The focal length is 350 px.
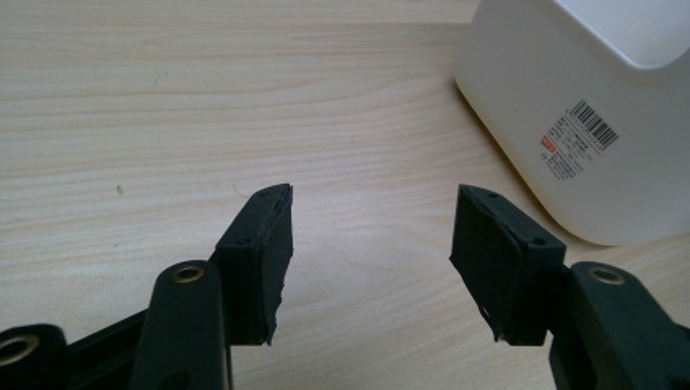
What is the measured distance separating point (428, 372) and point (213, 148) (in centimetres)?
14.9

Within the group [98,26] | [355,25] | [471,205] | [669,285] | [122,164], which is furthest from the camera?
[355,25]

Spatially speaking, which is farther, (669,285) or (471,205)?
(669,285)

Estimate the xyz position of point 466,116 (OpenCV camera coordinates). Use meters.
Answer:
(0.085, -0.055, 0.247)

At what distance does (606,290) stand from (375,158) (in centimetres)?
15.1

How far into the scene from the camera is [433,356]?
0.480 ft

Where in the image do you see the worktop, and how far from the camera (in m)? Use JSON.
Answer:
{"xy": [165, 122], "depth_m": 0.192}

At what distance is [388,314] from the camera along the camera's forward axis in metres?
0.153

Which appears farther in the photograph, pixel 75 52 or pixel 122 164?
pixel 75 52

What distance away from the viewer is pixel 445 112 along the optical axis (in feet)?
0.798

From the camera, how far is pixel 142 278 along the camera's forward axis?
0.142 metres

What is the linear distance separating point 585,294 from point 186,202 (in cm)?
15.8

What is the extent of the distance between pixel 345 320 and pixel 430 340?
3.7cm

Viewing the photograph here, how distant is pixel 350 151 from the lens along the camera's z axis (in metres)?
0.205

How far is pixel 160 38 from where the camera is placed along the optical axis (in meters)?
0.233

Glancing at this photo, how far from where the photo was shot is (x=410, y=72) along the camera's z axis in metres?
0.264

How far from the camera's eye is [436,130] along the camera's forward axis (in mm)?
231

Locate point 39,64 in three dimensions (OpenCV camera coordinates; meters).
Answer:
(-0.173, -0.074, 0.199)
